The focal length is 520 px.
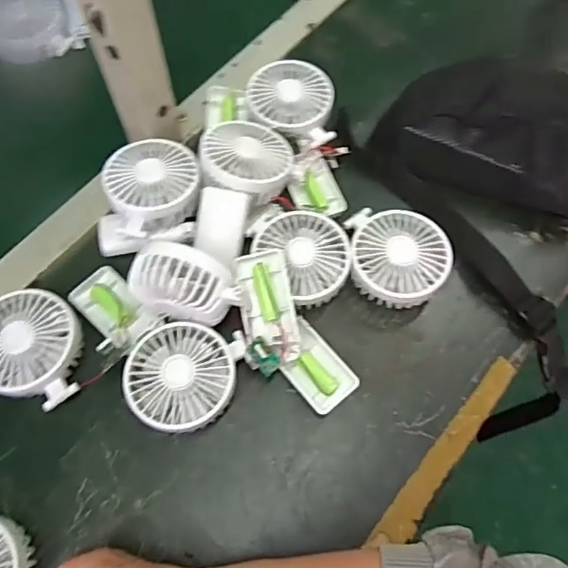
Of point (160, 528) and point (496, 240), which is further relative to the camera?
point (496, 240)

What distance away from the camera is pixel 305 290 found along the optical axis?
1.482ft

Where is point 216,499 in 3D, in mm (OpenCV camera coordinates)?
(-55, 174, 417)

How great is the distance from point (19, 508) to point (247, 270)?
267mm

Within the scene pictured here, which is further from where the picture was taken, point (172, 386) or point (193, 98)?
point (193, 98)

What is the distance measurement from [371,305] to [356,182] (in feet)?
0.446

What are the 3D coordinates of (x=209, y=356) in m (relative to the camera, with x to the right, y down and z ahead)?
(-0.062, 0.060, 0.429)

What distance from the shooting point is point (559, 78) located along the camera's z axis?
545 millimetres

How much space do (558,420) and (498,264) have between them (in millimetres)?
852

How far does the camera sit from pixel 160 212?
47.2 centimetres

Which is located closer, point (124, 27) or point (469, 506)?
point (124, 27)

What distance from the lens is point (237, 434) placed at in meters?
0.439

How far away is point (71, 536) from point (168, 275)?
0.219m

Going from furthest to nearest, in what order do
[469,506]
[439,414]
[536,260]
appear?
[469,506]
[536,260]
[439,414]

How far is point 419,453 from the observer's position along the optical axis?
43.2cm

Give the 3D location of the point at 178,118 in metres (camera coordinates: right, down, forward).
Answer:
(-0.113, -0.178, 0.556)

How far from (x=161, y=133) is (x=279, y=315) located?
22.8 centimetres

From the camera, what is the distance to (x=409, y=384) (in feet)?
1.492

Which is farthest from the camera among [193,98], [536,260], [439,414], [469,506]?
[469,506]

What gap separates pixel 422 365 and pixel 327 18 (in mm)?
436

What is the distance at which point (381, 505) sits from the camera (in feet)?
1.359

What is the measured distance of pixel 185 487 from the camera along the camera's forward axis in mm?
422

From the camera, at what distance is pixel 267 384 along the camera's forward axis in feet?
1.487
